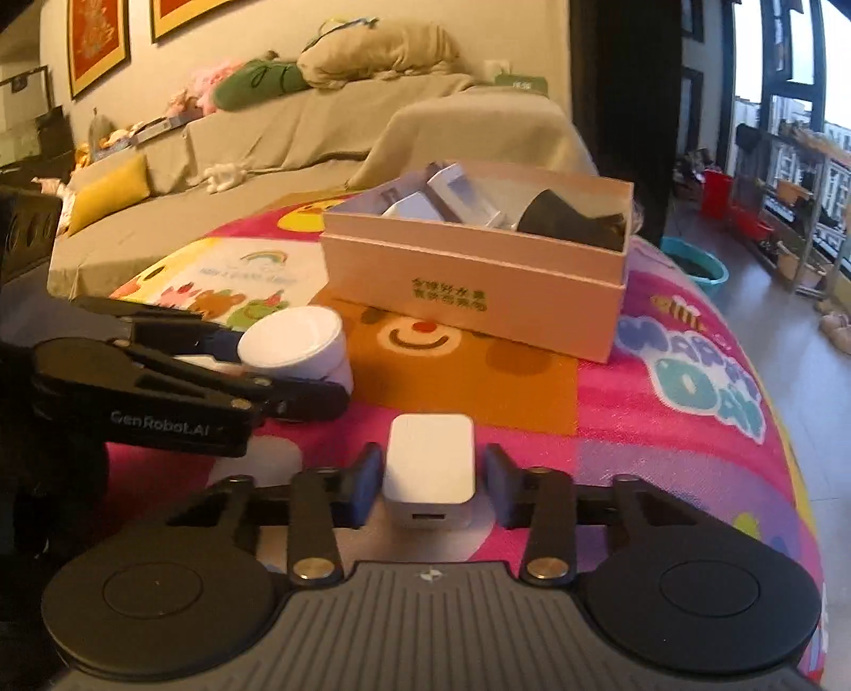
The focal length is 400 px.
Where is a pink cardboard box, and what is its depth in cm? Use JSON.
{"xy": [539, 291], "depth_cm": 20.8}
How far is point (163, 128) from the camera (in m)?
1.11
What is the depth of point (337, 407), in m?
0.18
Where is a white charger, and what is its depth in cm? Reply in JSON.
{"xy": [430, 469], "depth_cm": 13.1}
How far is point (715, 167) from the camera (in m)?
2.38
